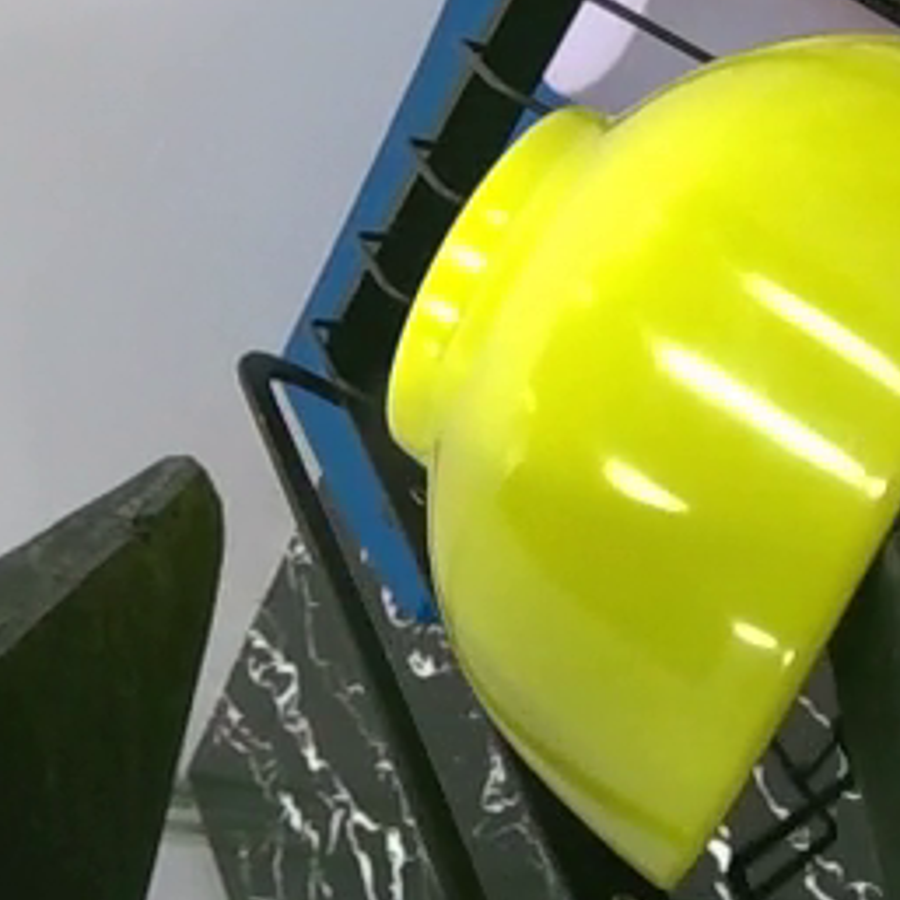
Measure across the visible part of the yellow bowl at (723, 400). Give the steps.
Actual size ≈ 8.2 cm
Edges: (489, 712), (861, 37)
Size in pixels = sqrt((861 - 489)^2 + (712 - 37)^2) = 771 px
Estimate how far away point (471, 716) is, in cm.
64.6
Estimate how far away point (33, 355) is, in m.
0.748
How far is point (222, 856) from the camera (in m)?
0.818
